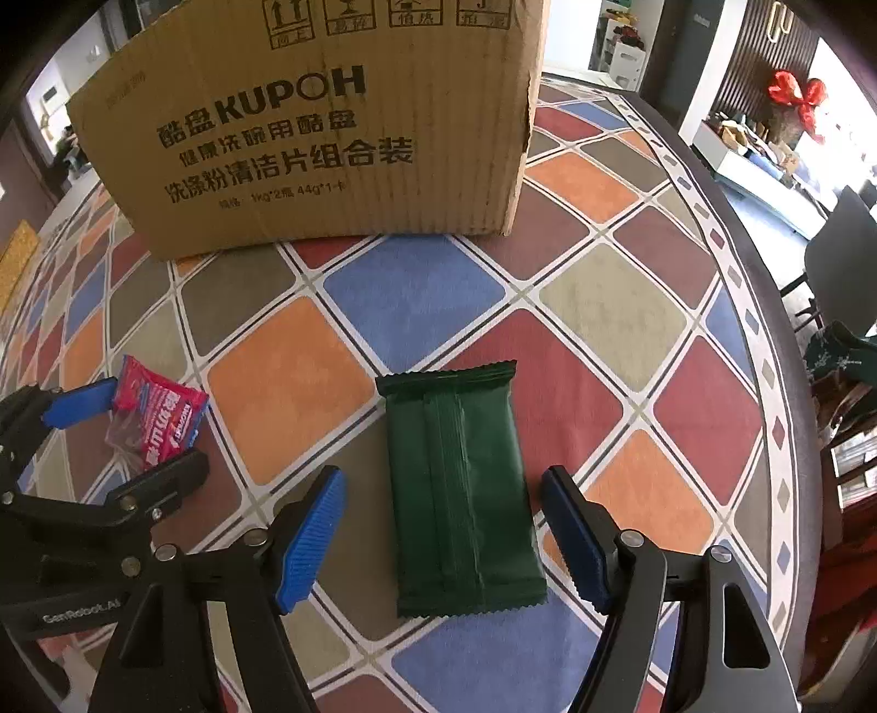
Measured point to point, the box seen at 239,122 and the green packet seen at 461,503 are 17.1 centimeters apart.
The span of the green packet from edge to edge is 4.5 centimeters.
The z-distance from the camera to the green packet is 10.7 centimeters.
